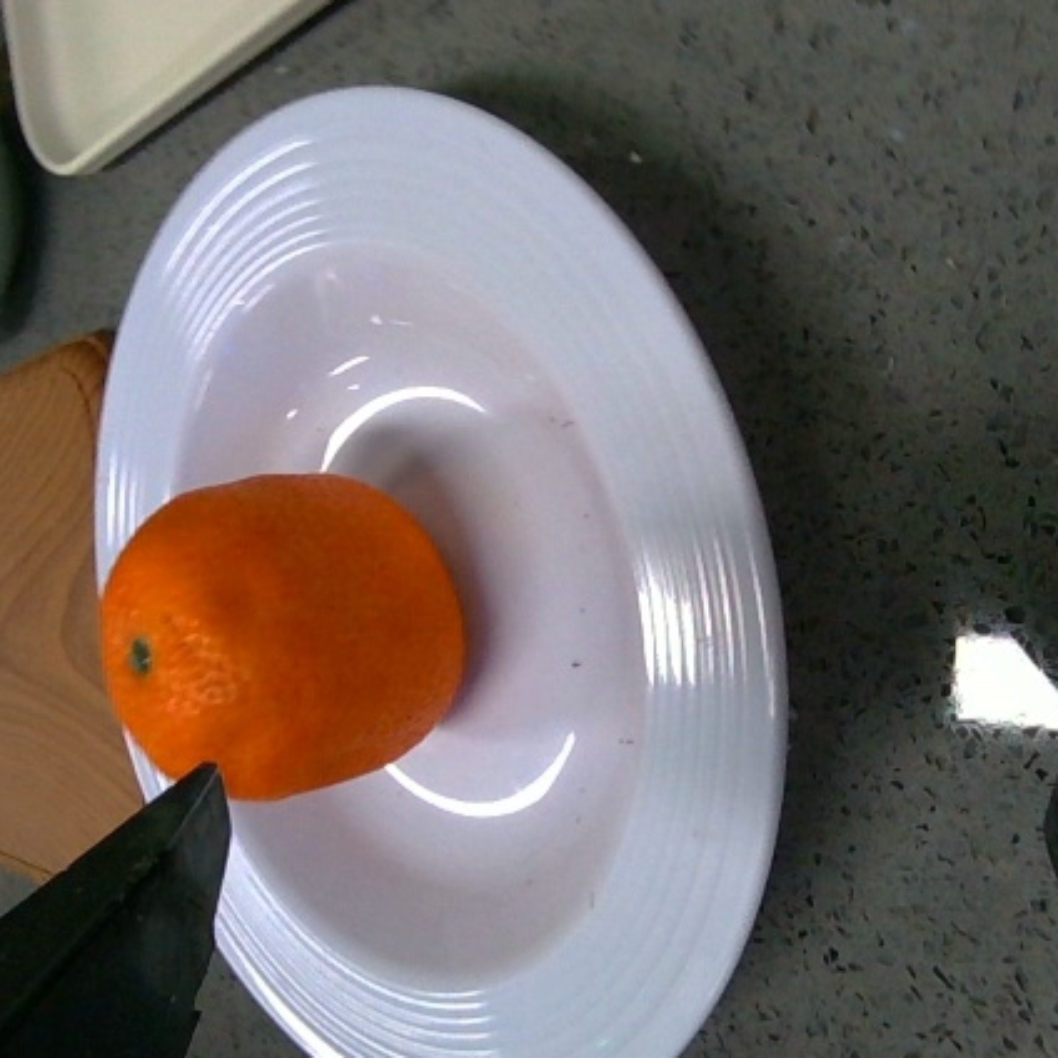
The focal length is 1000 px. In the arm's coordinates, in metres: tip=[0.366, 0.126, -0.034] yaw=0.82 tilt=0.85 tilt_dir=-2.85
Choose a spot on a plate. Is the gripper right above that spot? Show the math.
Plate: at (497, 926)
Where the gripper would land: (949, 662)
Error right in the image ≈ -0.084 m
Error up in the image ≈ -0.070 m
Image right, in the arm's axes = (cos(yaw), sin(yaw)) = (cos(0.82), sin(0.82)) = (0.682, 0.731)
Image up, in the arm's axes = (-sin(yaw), cos(yaw)) = (-0.731, 0.682)
Move = error right × image right + error up × image up = -0.084 × (0.682, 0.731) + (-0.070) × (-0.731, 0.682) = (-0.006, -0.109) m
Target = tip + move = (0.366, 0.126) + (-0.006, -0.109) = (0.360, 0.017) m
Distance to move = √((-0.006)² + (-0.109)²) = 0.109 m
Lined up (within 0.02 m)? 0.109 ≥ 0.02, so no
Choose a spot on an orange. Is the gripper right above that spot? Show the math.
Orange: at (280, 615)
Where the gripper would land: (949, 662)
Error right in the image ≈ -0.102 m
Error up in the image ≈ 0.001 m
Image right, in the arm's axes = (cos(yaw), sin(yaw)) = (cos(0.82), sin(0.82)) = (0.682, 0.731)
Image up, in the arm's axes = (-sin(yaw), cos(yaw)) = (-0.731, 0.682)
Move = error right × image right + error up × image up = -0.102 × (0.682, 0.731) + 0.001 × (-0.731, 0.682) = (-0.070, -0.074) m
Target = tip + move = (0.366, 0.126) + (-0.070, -0.074) = (0.296, 0.052) m
Distance to move = √((-0.070)² + (-0.074)²) = 0.102 m
Lined up (within 0.02 m)? 0.102 ≥ 0.02, so no
